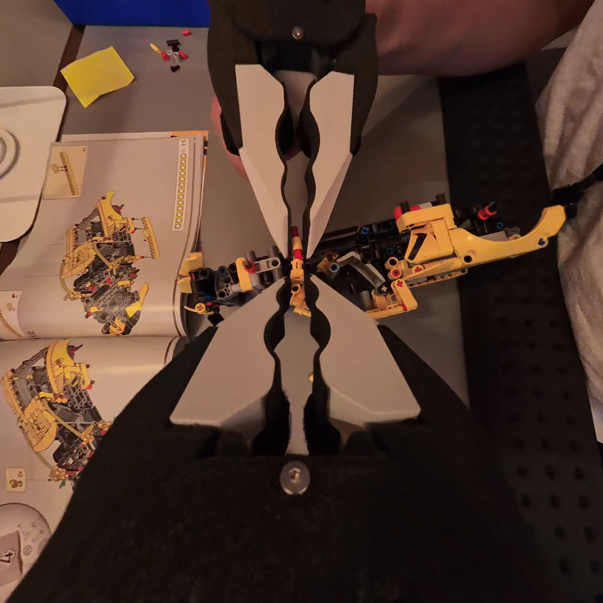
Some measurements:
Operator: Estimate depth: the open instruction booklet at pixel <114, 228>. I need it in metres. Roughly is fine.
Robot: The open instruction booklet at pixel <114, 228> sits about 0.29 metres away.
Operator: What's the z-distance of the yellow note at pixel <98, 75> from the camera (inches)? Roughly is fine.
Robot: About 14 inches.
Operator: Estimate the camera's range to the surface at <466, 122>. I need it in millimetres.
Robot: 291 millimetres, roughly.
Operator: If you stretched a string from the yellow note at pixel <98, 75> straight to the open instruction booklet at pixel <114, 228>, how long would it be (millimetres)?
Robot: The distance is about 239 millimetres.
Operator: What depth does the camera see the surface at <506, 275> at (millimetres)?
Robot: About 249 millimetres.
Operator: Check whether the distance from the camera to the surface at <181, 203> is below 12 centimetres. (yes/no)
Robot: No.
